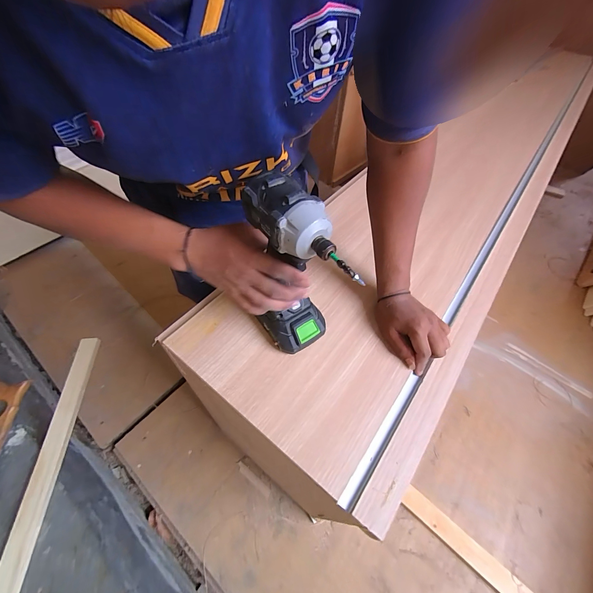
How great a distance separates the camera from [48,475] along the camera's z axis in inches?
24.09

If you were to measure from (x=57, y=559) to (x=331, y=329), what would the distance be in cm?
67.1

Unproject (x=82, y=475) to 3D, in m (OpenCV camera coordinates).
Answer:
(-0.541, 0.454, 0.742)

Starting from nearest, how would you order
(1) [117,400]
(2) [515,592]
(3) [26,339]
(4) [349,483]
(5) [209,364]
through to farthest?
1. (4) [349,483]
2. (5) [209,364]
3. (2) [515,592]
4. (1) [117,400]
5. (3) [26,339]

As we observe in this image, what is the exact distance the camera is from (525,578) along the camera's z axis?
2.576 feet

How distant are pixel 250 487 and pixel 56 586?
48.0 centimetres

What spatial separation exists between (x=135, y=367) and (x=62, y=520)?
22.24 inches

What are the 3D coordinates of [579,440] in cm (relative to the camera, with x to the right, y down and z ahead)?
(97.0, 49.5, 100.8)

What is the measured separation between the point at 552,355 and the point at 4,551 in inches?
68.35

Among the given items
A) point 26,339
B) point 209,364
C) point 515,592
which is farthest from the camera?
point 26,339

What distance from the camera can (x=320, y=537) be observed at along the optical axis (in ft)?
2.774

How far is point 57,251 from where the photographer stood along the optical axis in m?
1.368

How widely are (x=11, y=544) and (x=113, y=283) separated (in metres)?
0.995

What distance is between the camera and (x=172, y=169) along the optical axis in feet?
0.890

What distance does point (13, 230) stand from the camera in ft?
4.396

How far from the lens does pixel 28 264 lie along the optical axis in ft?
4.316

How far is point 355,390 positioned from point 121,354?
1.045 metres

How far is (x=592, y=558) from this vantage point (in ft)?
2.717

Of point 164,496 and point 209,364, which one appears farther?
point 164,496

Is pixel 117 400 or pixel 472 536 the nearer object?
pixel 472 536

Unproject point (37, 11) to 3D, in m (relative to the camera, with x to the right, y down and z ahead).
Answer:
(-0.137, -0.150, 0.154)

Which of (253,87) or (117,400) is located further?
(117,400)

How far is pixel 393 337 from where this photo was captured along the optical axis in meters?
0.449
